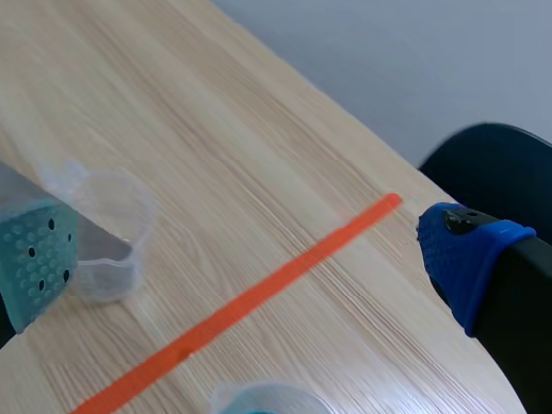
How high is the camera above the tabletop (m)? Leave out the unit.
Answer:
0.367
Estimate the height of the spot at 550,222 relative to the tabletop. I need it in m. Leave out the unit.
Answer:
0.023
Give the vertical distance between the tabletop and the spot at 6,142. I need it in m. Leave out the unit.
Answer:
0.000
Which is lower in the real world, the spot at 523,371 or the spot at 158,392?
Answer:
spot at 158,392
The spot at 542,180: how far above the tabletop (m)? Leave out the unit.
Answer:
0.052
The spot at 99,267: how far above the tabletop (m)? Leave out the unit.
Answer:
0.079
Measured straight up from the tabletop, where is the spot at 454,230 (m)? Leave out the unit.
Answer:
0.298
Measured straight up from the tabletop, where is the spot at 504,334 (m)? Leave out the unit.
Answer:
0.295
